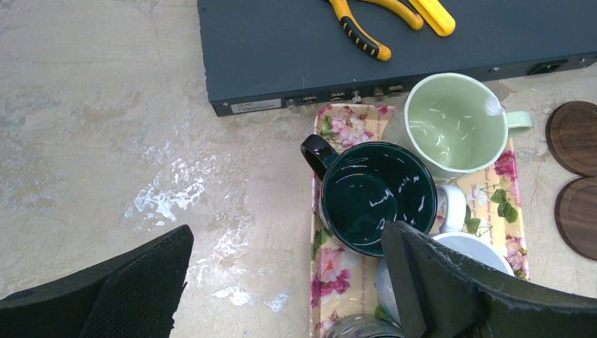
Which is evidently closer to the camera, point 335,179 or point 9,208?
point 335,179

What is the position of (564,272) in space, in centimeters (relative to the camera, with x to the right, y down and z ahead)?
(27.6, 10.7, 32.4)

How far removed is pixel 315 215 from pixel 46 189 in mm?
264

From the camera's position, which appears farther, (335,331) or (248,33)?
(248,33)

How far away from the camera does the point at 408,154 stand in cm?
25.1

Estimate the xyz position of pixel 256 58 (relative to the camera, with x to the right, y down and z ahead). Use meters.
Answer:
(-0.040, -0.106, 0.317)

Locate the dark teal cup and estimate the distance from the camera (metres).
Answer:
(373,197), 0.315 metres

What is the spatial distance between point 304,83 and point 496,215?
0.789ft

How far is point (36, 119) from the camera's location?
1.115 feet

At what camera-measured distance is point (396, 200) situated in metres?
0.307

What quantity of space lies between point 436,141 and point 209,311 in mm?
279

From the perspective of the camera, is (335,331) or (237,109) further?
(237,109)

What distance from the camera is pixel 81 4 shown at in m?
0.374

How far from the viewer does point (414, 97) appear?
0.904 feet

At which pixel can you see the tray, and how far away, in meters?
[340,128], 0.347 meters

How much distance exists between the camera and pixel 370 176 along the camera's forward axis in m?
0.309

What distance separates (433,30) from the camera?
33.2 centimetres

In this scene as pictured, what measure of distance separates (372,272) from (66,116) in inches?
13.68

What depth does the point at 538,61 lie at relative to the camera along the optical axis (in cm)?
33.4
